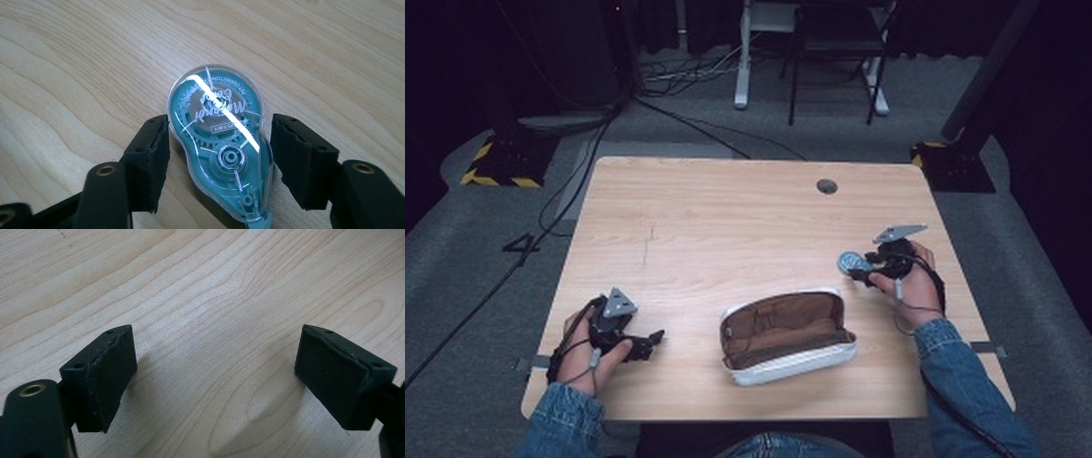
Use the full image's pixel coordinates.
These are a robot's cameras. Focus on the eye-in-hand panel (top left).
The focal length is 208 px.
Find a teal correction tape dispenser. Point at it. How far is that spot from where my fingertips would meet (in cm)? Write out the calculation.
Where the fingertips would meet: at (218, 126), depth ≈ 11.2 cm
Teal correction tape dispenser: at (220, 143), depth ≈ 10.1 cm
Forward = object depth - fingertip depth = 10.1 - 11.2 = -1.1 cm
Right of the fingertips ≈ 0.0 cm
Down from the fingertips ≈ 0.8 cm
Distance = √(forward² + right² + down²) = √((-1.1)² + 0.0² + 0.8²) = 1.4 cm
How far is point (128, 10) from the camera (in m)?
0.153
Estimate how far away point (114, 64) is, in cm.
13.4
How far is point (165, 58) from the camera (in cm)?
13.6
